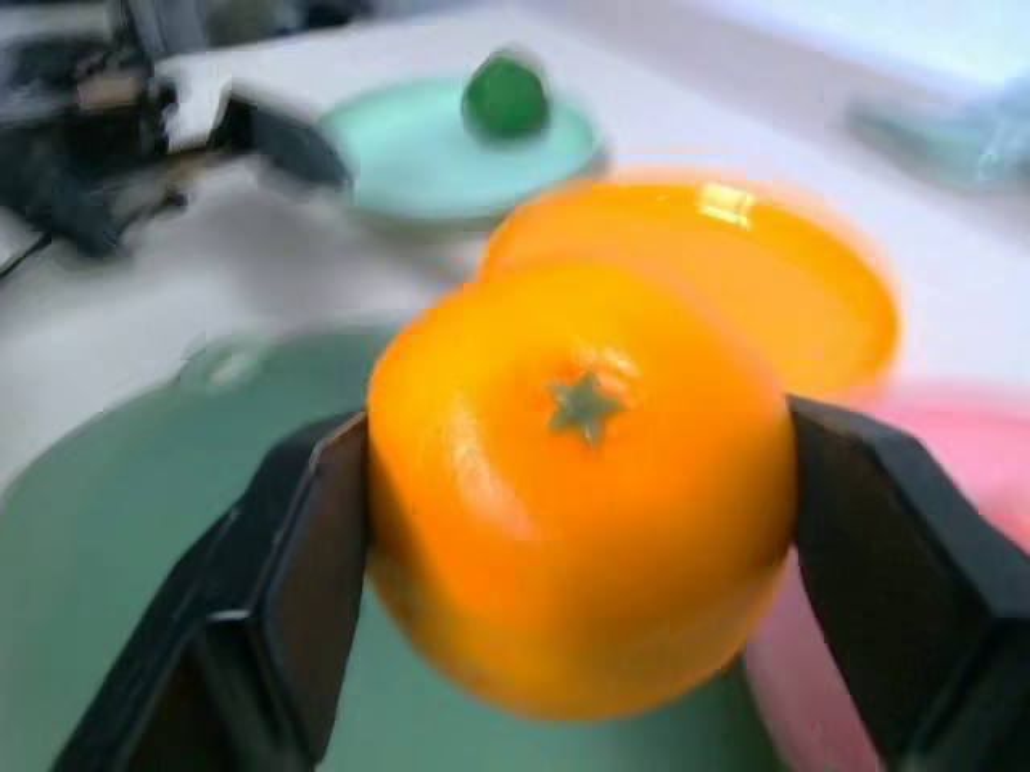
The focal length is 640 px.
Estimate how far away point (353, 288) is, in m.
0.325
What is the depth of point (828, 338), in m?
0.289
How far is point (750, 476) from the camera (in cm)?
8.3
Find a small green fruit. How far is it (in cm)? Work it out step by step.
Location: (506, 105)
Edges: (475, 72), (537, 134)
Size in the image = √((537 − 475)² + (134 − 72)²) = 88 px
True size ≈ 5.7 cm
Distance = focal length × true size ÷ size in the image = 640 × 5.7 ÷ 88 = 41.5 cm
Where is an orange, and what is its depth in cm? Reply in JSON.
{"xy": [581, 441], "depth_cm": 8.1}
